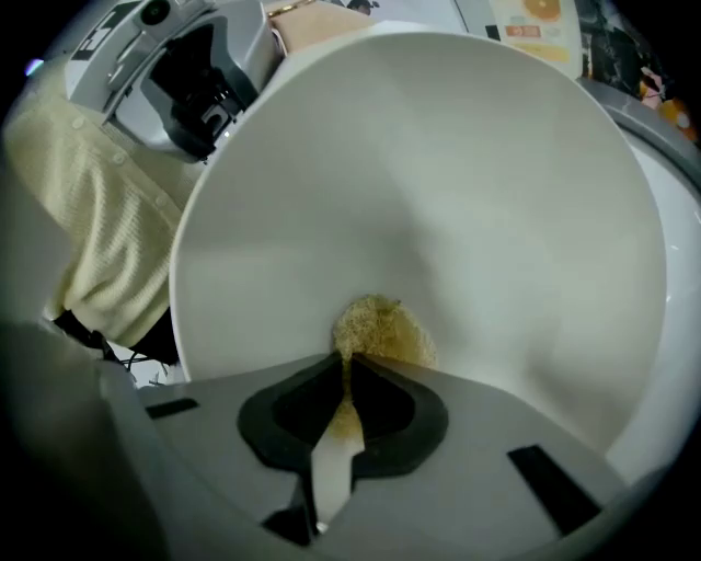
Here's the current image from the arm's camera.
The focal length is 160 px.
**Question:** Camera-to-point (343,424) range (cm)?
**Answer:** 10.1 cm.

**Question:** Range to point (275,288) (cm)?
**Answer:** 10.6 cm.

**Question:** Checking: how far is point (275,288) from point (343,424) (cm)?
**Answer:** 11.5 cm.

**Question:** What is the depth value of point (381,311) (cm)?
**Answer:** 12.1 cm.

